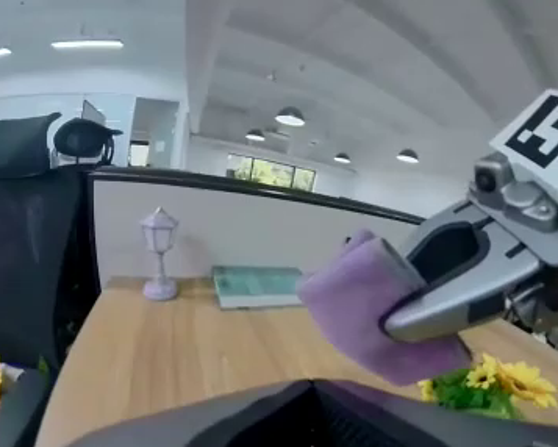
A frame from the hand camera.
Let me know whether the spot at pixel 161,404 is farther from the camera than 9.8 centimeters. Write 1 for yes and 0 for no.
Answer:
1
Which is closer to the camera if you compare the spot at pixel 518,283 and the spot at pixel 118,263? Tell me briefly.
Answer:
The spot at pixel 518,283, it seems.
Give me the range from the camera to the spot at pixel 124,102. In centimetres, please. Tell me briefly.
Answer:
Its depth is about 386.2 centimeters.
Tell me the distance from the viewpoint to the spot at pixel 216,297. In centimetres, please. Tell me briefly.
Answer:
I'd estimate 52.3 centimeters.
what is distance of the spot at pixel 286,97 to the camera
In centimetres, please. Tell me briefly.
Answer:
That's 527.1 centimeters.
